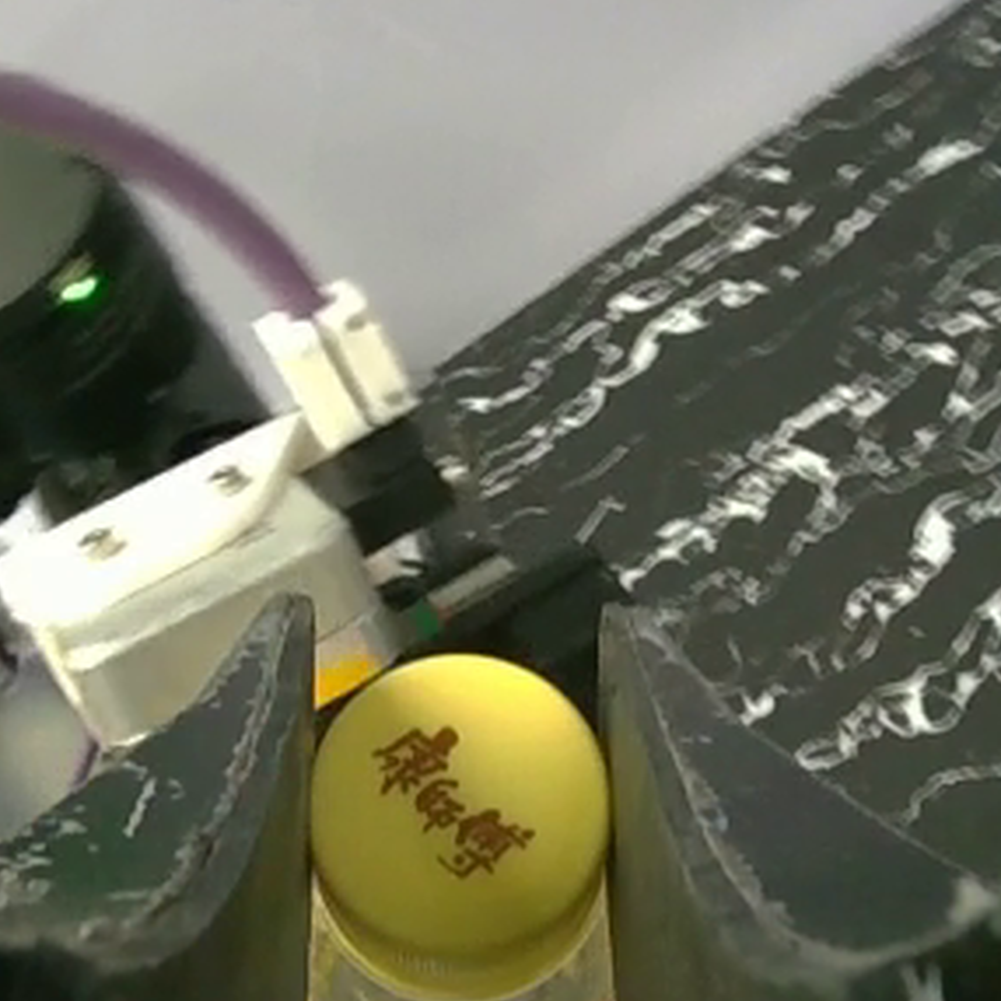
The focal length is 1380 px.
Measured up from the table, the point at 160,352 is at 0.345 metres.
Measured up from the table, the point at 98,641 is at 0.362 metres.
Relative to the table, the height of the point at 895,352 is 0.000 metres.
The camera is 0.457 metres above the table.
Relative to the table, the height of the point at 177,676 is 0.353 metres.
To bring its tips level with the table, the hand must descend 0.356 metres.
